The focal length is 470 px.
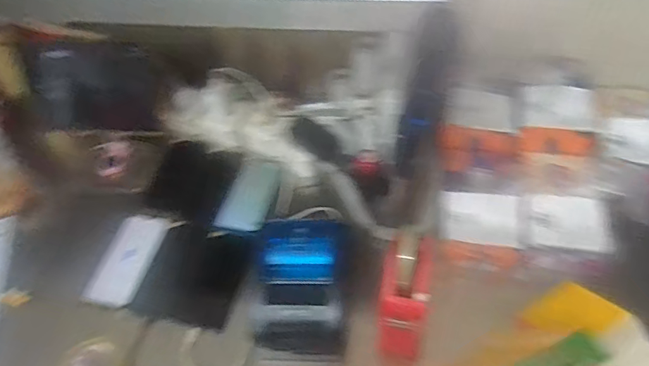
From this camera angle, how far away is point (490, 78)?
0.740 m

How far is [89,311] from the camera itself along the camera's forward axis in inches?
27.92

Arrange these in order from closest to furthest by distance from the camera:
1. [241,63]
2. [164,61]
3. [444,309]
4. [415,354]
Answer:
[415,354], [444,309], [164,61], [241,63]

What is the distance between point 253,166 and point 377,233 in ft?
0.856

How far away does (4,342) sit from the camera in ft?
2.288

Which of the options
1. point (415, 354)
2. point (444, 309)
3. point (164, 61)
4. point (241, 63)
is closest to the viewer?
point (415, 354)

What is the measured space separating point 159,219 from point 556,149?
674 mm

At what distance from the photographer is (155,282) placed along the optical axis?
2.499ft

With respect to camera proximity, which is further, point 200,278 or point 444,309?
point 200,278

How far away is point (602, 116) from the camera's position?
752mm

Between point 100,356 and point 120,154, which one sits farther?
point 120,154

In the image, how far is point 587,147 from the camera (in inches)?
29.77

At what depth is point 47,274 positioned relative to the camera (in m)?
0.759

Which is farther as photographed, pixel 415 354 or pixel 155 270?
pixel 155 270

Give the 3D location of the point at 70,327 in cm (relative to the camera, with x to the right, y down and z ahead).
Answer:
(-38.5, 21.9, 71.9)

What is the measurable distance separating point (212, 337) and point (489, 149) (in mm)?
512

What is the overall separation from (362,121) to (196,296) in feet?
1.376

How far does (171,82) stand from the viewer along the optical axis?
0.926 meters

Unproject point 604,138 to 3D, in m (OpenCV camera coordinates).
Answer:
(0.440, -0.070, 0.745)

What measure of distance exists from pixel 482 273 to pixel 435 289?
0.241 ft

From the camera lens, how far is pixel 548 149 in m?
0.773

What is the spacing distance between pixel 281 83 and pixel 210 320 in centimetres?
54.7

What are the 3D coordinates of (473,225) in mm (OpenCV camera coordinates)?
(216, 62, 687)
